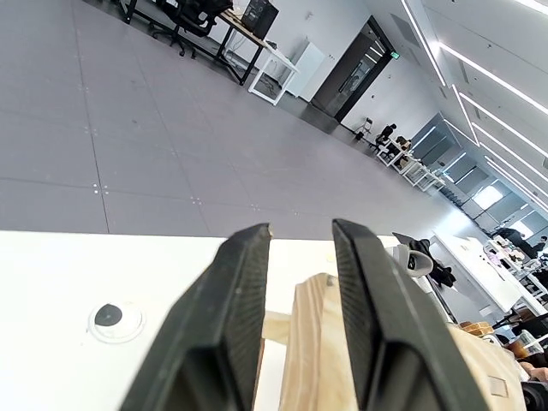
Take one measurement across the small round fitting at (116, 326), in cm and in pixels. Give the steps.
Physical span: about 5.3 cm
Edge pixels: (116, 302), (116, 342)
Span in pixels = 342 - 302 = 40 px
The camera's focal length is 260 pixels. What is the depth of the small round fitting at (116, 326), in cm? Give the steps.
Depth = focal length * physical span / span in pixels = 260 * 5.3 / 40 = 34.5 cm
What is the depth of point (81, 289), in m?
0.339
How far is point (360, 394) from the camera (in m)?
0.067
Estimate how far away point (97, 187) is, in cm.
134.9
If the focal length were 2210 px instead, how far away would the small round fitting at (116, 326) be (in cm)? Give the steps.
Depth = focal length * physical span / span in pixels = 2210 * 5.3 / 40 = 292.8 cm
